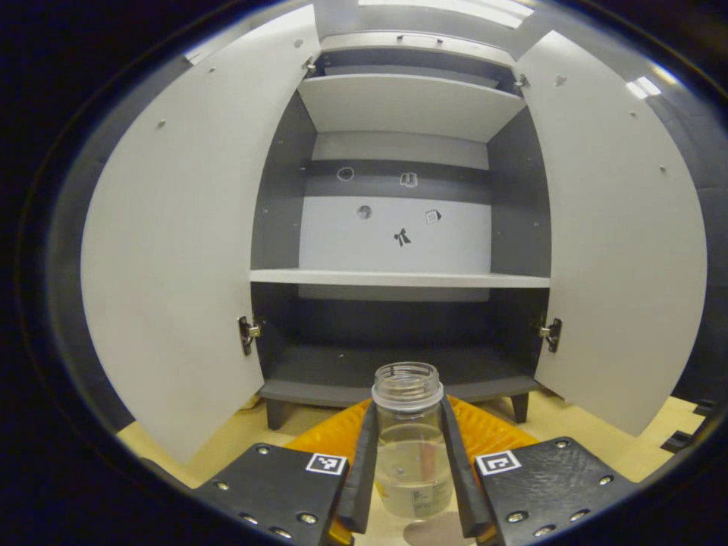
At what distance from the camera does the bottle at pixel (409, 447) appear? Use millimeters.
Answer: About 111 millimeters from the camera.
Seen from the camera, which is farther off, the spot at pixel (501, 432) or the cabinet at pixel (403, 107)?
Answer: The cabinet at pixel (403, 107) is farther.
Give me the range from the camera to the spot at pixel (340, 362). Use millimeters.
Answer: 470 millimeters from the camera.
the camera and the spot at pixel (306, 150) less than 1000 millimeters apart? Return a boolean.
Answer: True
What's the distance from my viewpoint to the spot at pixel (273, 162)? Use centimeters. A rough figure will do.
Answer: 39 centimeters.
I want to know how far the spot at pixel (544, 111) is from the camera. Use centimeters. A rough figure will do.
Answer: It's about 27 centimeters away.
